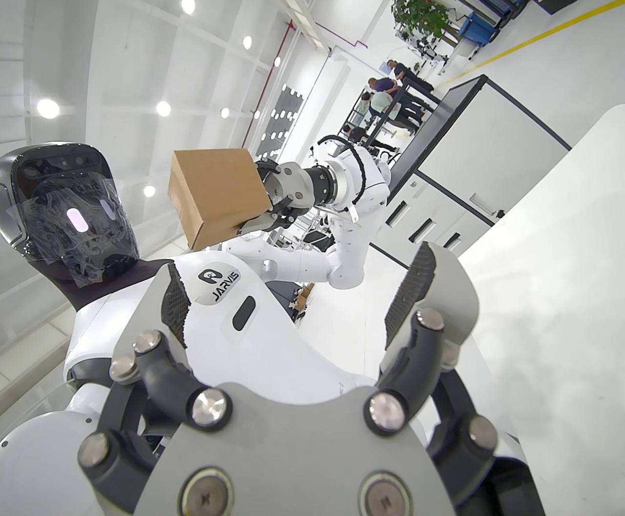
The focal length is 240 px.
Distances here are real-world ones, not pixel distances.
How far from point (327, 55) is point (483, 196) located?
721.7 centimetres

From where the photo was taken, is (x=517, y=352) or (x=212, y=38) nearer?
(x=517, y=352)

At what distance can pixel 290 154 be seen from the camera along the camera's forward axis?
6973mm

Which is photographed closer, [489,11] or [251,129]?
[489,11]

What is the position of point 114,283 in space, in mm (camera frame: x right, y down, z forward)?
(-299, 56, 363)

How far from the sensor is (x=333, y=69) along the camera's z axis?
6.102 m

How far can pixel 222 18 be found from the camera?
414.3 cm

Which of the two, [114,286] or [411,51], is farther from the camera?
[411,51]

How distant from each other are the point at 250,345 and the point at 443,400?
31.5 cm

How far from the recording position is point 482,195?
0.913 meters

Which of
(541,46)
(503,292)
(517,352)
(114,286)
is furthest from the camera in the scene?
(541,46)

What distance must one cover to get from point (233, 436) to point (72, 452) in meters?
0.283

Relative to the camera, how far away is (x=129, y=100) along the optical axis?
3457 millimetres

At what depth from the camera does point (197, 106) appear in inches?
184.93

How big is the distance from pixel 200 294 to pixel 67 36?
4.257 metres

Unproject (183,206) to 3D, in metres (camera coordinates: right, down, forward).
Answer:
(-0.129, -0.043, 0.252)

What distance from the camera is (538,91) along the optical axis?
198.8cm

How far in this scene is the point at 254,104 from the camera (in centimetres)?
644.7

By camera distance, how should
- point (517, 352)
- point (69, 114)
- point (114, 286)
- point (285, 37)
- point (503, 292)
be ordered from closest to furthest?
point (114, 286) < point (517, 352) < point (503, 292) < point (69, 114) < point (285, 37)

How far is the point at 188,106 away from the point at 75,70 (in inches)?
78.02

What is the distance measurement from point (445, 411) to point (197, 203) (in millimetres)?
236

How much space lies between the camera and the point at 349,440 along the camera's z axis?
0.054 meters

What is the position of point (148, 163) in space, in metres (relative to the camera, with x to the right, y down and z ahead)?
(-2.884, -1.564, 4.311)
